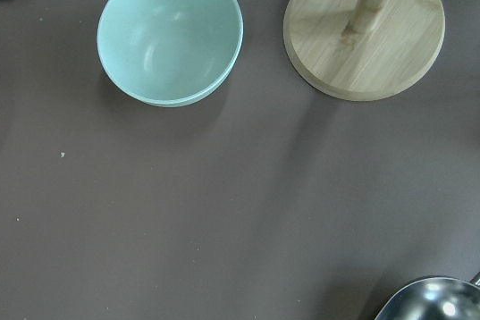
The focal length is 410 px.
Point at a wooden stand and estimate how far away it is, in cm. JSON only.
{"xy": [361, 43], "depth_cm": 39.5}
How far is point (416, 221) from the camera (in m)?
0.379
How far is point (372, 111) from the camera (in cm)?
39.7
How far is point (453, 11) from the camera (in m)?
0.398
